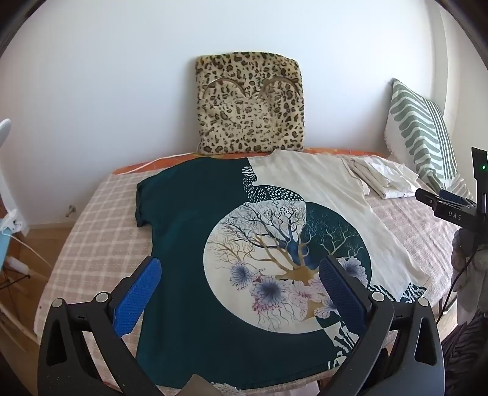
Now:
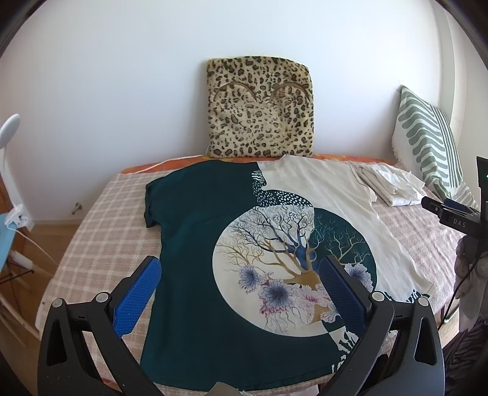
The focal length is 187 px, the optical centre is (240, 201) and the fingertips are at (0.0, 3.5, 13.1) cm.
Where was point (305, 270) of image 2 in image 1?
[297, 265]
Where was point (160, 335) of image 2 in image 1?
[154, 335]
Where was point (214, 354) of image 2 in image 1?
[207, 353]
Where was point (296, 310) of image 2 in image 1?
[289, 307]
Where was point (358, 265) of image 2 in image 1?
[352, 259]
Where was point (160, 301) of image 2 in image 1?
[153, 300]
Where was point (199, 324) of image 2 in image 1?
[191, 323]
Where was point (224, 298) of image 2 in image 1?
[216, 296]
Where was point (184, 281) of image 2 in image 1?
[176, 280]
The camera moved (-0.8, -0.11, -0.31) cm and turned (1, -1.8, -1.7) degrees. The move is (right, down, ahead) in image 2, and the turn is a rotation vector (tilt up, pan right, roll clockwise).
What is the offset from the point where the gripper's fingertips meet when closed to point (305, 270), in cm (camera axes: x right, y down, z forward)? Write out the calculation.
Same point in image 1: (297, 265)
Lens distortion: small
Corrected for the turn = (297, 265) rotated by (-1, 1.8, 1.7) degrees = (302, 271)
Disparity in x = 302 - 305 = -3 px, too small to triangulate
Depth ~ 26.2 cm
Right of the camera ~ 9.9 cm
Down from the camera ~ 10.6 cm
From the fingertips = (right, down, depth) - fingertips = (9.9, 10.6, 26.2) - (0.0, 3.5, 13.1) = (9.9, 7.1, 13.1) cm
Would closing now pinch that exact spot? no
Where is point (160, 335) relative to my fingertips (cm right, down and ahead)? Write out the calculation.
Same point in image 1: (154, 335)
Lens distortion: too large to triangulate
Depth ~ 17.8 cm
Right of the camera ~ -10.4 cm
Down from the camera ~ 17.3 cm
From the fingertips = (right, down, depth) - fingertips = (-10.4, 17.3, 17.8) - (0.0, 3.5, 13.1) = (-10.4, 13.8, 4.7) cm
Would closing now pinch that exact spot? no
